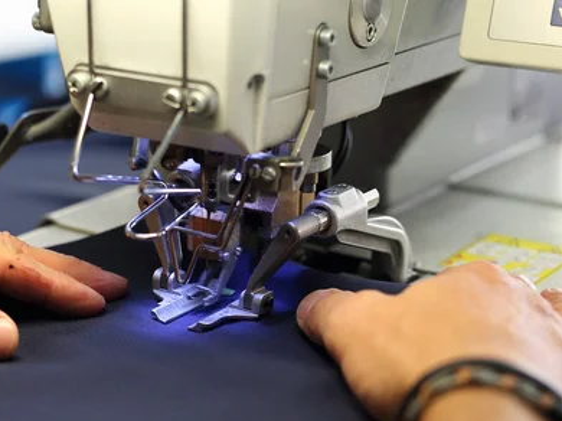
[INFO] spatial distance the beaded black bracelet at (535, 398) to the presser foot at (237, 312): 5.6 in
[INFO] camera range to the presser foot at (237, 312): 22.9 in
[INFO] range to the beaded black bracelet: 18.5 in
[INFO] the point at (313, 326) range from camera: 22.1 in
